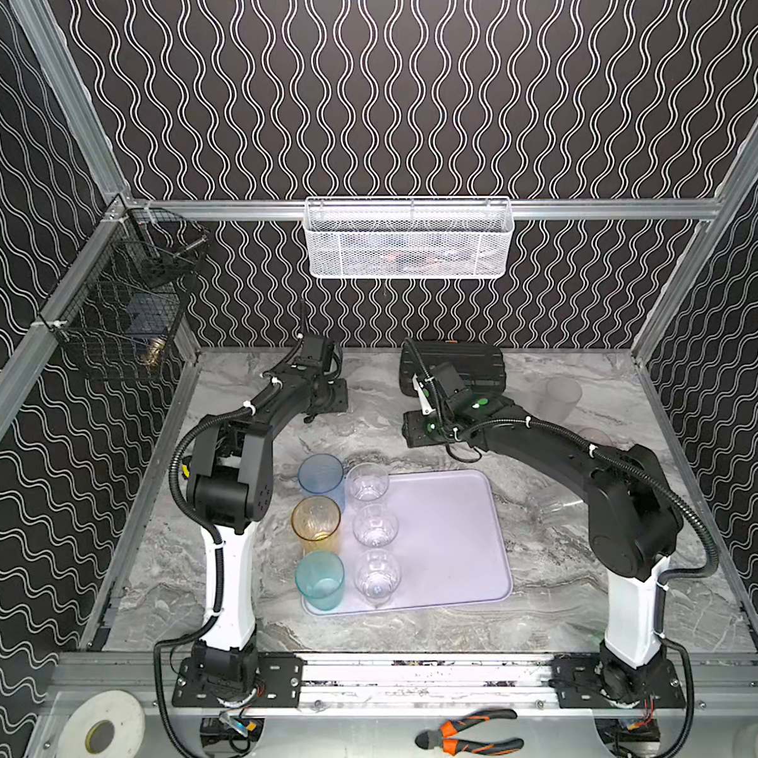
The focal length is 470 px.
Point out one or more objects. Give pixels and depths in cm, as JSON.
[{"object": "teal plastic cup", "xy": [320, 578], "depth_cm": 85.3}, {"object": "black wire basket", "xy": [119, 309], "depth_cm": 95.2}, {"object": "white wire basket", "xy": [354, 237], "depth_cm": 129.8}, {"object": "lilac plastic tray", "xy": [451, 549], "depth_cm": 89.6}]
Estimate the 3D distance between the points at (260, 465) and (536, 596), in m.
0.569
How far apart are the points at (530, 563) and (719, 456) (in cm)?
45.8
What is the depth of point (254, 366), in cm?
118.8
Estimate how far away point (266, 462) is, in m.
0.595
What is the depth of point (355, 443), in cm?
105.2
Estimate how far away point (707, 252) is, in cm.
100.4
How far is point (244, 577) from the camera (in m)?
0.642
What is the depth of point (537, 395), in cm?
114.5
